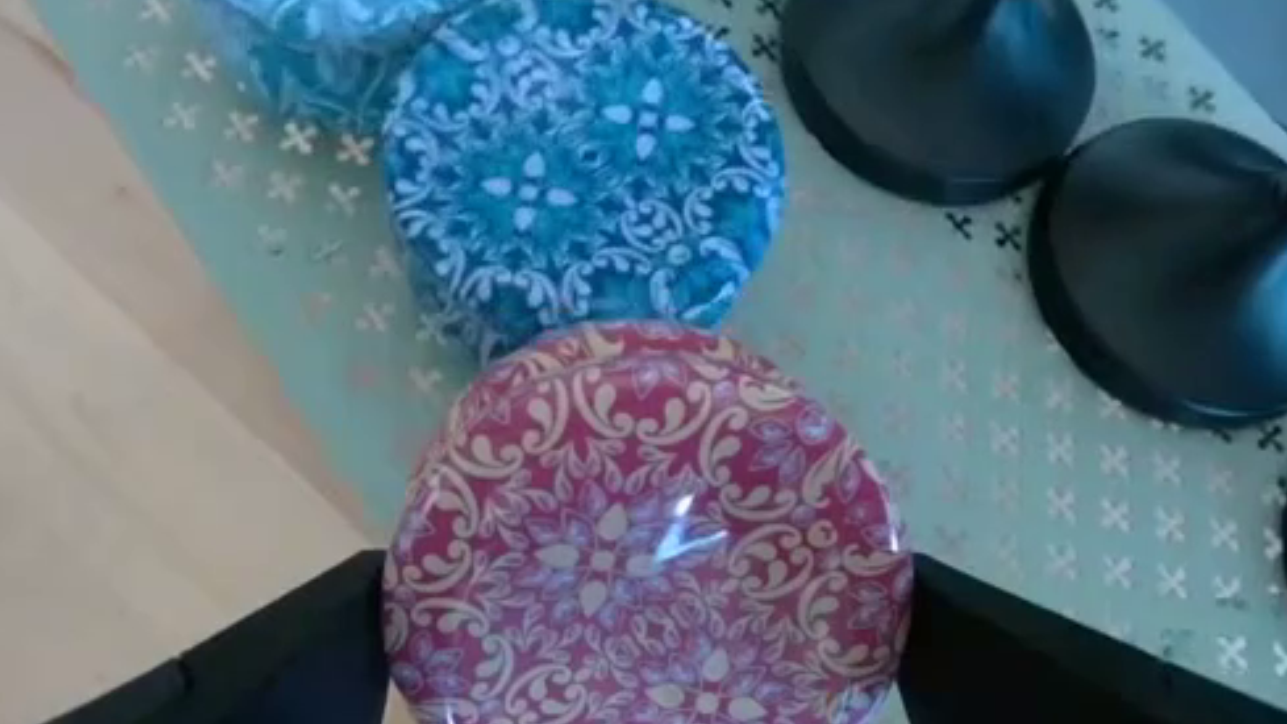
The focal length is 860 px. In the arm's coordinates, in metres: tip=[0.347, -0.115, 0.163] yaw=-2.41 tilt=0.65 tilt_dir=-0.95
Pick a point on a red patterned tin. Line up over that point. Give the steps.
Red patterned tin: at (646, 580)
Spot straight below the gripper: (652, 588)
Error right in the image ~ -0.003 m
Error up in the image ~ -0.001 m
Image right, in the arm's axes = (cos(yaw), sin(yaw)) = (cos(-2.41), sin(-2.41)) = (-0.744, -0.668)
Image up, in the arm's axes = (-sin(yaw), cos(yaw)) = (0.668, -0.744)
Move = error right * image right + error up * image up = -0.003 * (-0.744, -0.668) + (-0.001) * (0.668, -0.744) = (0.002, 0.003) m
Goal = tip + move = (0.347, -0.115) + (0.002, 0.003) = (0.349, -0.112) m
Length of the move = sqrt(0.002**2 + 0.003**2) = 0.004 m
Lined up to begin with (within 0.02 m)? 0.004 < 0.02, so yes
